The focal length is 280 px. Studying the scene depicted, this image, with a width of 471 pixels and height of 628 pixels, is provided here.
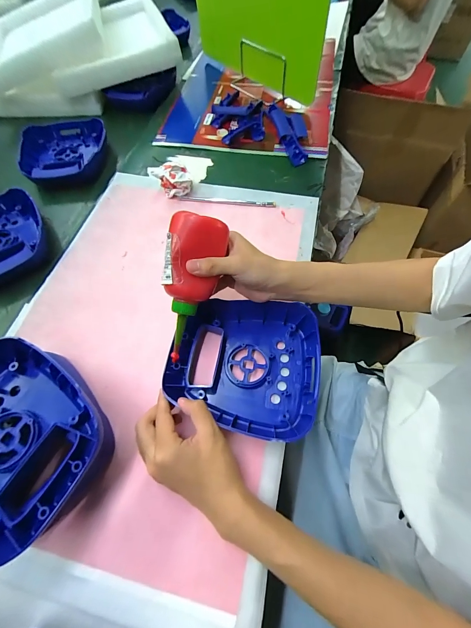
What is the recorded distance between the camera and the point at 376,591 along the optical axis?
0.241 meters

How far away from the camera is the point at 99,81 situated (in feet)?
2.031

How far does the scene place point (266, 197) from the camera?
0.525 metres

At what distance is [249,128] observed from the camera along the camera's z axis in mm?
609

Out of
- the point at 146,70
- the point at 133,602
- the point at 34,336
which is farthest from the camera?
the point at 146,70

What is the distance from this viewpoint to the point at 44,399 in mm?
310

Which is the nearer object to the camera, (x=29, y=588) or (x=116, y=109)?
(x=29, y=588)

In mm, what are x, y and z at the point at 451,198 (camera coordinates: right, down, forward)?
(754, -402, 988)

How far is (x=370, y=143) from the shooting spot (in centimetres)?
109.7

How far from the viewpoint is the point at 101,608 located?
265 millimetres

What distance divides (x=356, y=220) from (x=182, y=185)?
780mm

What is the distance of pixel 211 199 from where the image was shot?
1.706ft

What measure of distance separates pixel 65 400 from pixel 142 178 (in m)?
0.438

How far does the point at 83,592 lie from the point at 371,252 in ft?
3.731

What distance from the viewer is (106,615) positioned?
263 mm

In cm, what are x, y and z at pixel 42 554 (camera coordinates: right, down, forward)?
(-19.6, 24.4, 28.7)

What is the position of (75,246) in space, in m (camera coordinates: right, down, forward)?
(-0.265, -0.112, 0.470)

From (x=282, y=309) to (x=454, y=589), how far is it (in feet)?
1.122

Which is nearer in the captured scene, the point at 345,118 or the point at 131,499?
the point at 131,499

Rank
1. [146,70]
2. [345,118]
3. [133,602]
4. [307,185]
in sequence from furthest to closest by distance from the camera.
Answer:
[345,118] → [146,70] → [307,185] → [133,602]

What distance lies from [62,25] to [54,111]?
30.5cm

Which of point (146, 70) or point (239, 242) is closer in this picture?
point (239, 242)

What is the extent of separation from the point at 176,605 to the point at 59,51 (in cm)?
89.4
